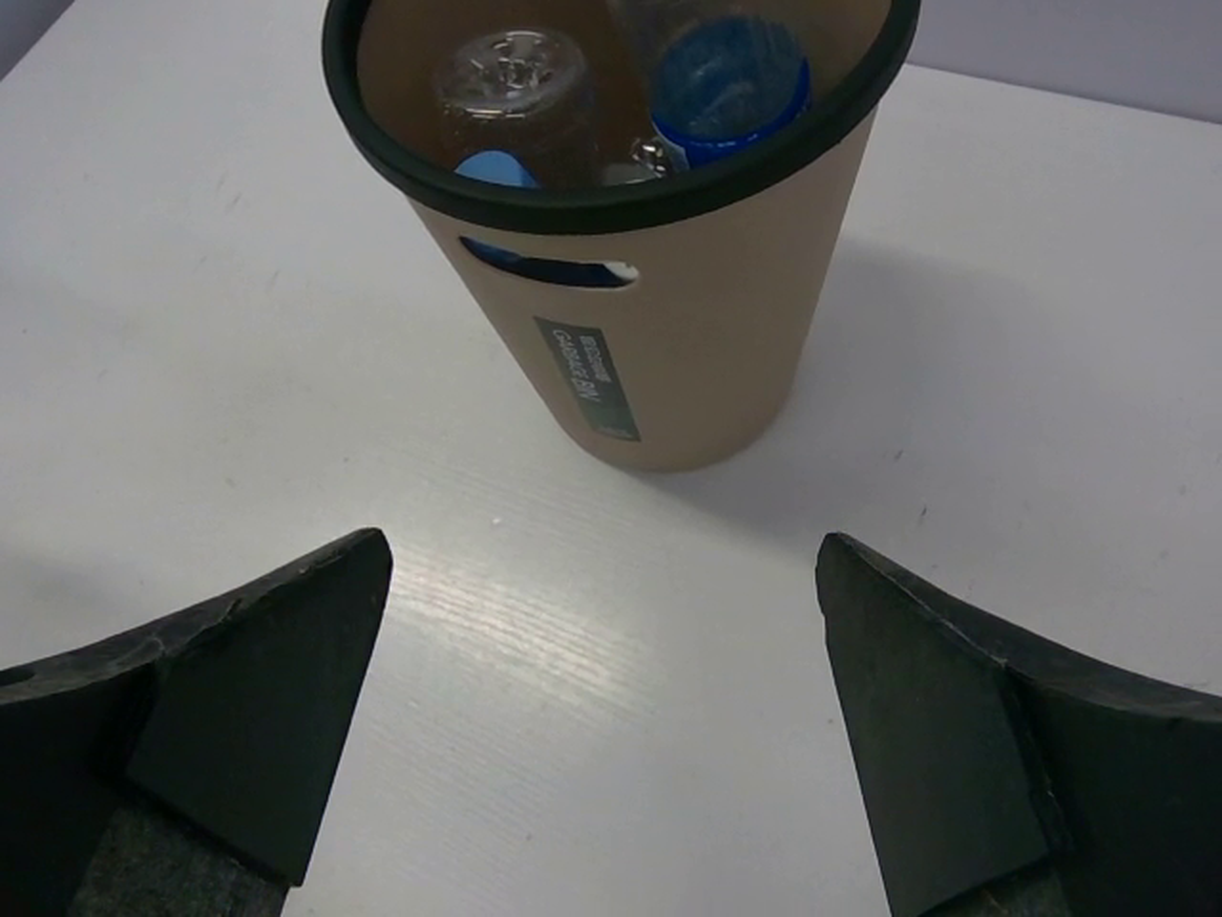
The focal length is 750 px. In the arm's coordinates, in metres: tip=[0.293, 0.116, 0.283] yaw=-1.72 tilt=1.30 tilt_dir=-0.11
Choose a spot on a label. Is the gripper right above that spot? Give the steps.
Label: pixel (583, 371)
Where the gripper would land: (686, 703)
Gap right in the image ≈ -0.031 m
Gap up in the image ≈ 0.117 m
Image right, in the arm's axes = (cos(yaw), sin(yaw)) = (cos(-1.72), sin(-1.72)) = (-0.149, -0.989)
Image up, in the arm's axes = (-sin(yaw), cos(yaw)) = (0.989, -0.149)
Move = gap right × image right + gap up × image up = -0.031 × (-0.149, -0.989) + 0.117 × (0.989, -0.149) = (0.120, 0.013) m
Goal = tip + move = (0.293, 0.116) + (0.120, 0.013) = (0.413, 0.129) m
Distance to move = √(0.120² + 0.013²) = 0.121 m
Lined up (within 0.02 m)? 0.121 ≥ 0.02, so no
